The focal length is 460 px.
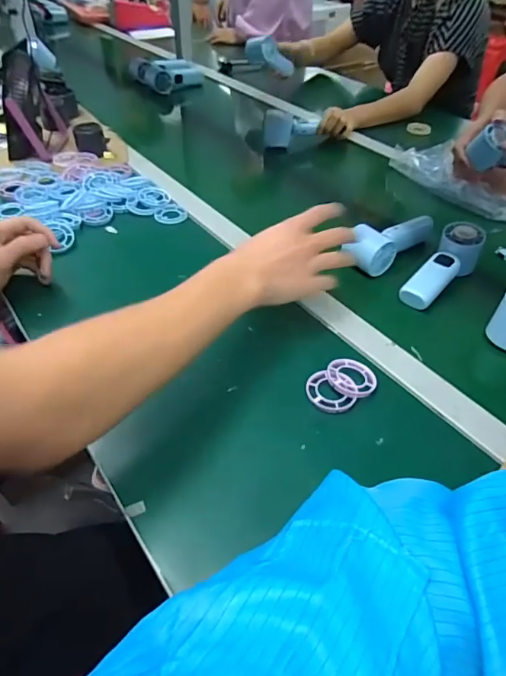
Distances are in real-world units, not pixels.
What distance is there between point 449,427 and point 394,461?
0.246 feet

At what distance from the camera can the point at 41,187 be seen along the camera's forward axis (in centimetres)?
77.4

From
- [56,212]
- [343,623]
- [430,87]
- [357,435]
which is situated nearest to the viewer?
[343,623]

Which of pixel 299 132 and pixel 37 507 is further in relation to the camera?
pixel 299 132

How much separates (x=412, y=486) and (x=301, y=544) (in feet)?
0.312

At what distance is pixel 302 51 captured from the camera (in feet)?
4.063

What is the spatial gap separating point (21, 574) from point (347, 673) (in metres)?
0.389

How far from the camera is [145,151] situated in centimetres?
180.2

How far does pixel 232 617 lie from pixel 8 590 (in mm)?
353

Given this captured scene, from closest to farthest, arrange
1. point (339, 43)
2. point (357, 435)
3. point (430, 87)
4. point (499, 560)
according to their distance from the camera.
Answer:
point (499, 560) < point (357, 435) < point (430, 87) < point (339, 43)

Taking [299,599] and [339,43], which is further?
[339,43]

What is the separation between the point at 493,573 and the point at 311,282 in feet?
1.087

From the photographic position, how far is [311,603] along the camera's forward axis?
7.70 inches

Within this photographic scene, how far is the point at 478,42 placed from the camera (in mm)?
1077

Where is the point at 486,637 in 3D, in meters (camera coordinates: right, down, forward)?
(0.104, 0.133, 0.205)

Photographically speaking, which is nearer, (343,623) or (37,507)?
(343,623)

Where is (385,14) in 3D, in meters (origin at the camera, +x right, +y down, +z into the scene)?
(0.351, -0.859, 1.225)

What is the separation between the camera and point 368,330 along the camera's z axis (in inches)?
21.59

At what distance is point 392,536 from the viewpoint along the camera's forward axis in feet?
0.766

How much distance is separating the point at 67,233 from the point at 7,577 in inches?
17.50

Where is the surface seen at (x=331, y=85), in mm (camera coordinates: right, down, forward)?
(241, -771, 1409)

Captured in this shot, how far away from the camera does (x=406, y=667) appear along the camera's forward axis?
0.192 m

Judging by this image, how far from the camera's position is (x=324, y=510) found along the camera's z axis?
0.256 m
